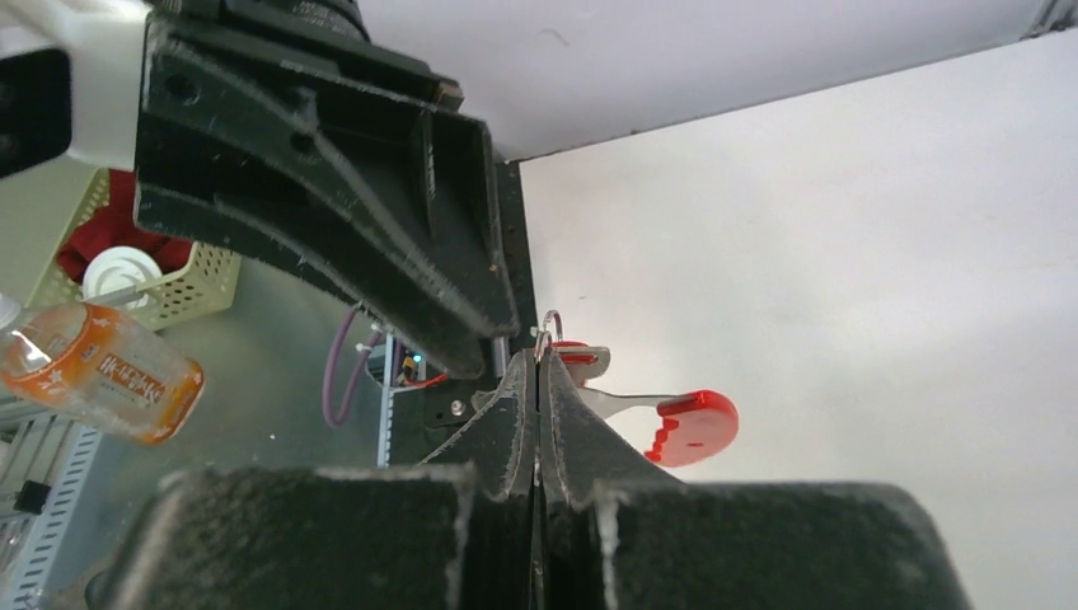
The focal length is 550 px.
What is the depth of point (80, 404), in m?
0.486
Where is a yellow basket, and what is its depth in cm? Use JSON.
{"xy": [188, 292], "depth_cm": 62.9}
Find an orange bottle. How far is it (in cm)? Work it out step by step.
Pixel: (88, 365)
Edge pixels: (70, 416), (114, 310)
Span in pixels = sqrt((114 - 70)^2 + (416 - 310)^2) = 115 px
True span: about 10.0 cm
Depth = focal length * true span / span in pixels = 550 * 10.0 / 115 = 47.8 cm
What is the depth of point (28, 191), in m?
0.923
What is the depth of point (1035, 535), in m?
0.378
